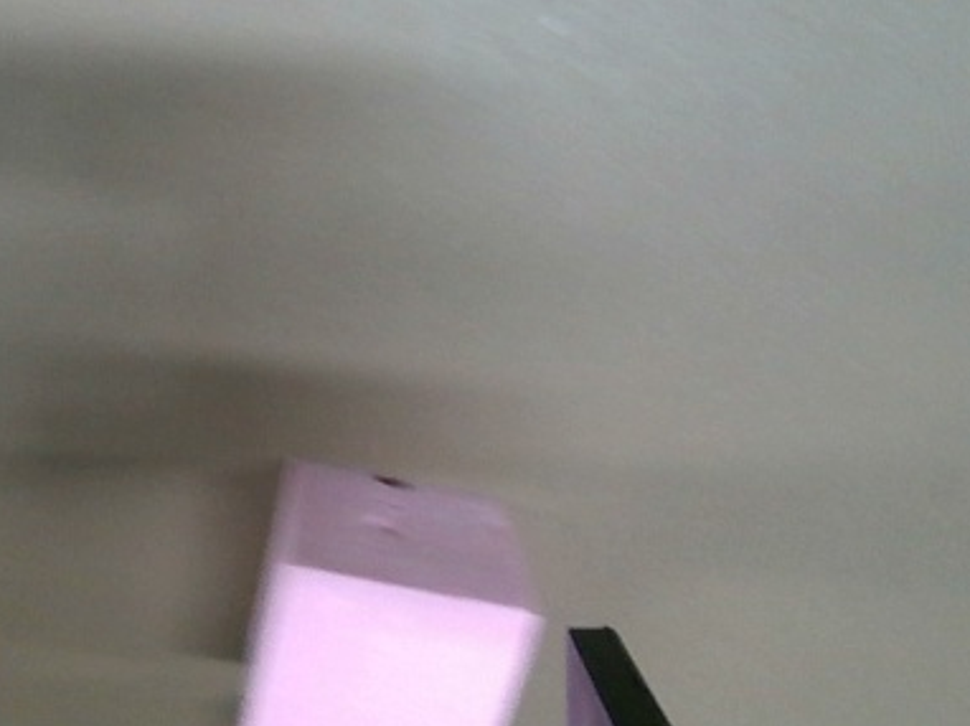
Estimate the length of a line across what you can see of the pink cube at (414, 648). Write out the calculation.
Real span: about 6.4 cm
Endpoints: (256, 616), (528, 671)
Span in pixels = sqrt((528 - 256)^2 + (671 - 616)^2) = 278 px
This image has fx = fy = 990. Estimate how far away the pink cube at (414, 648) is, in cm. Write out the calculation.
Distance from the camera = focal length * real span / span in pixels = 990 * 6.4 / 278 = 22.8 cm
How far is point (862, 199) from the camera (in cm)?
26.3
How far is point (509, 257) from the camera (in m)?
0.265
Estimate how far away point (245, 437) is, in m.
0.277
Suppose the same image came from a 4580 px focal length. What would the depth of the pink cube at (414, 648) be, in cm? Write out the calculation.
Distance from the camera = focal length * real span / span in pixels = 4580 * 6.4 / 278 = 105.4 cm
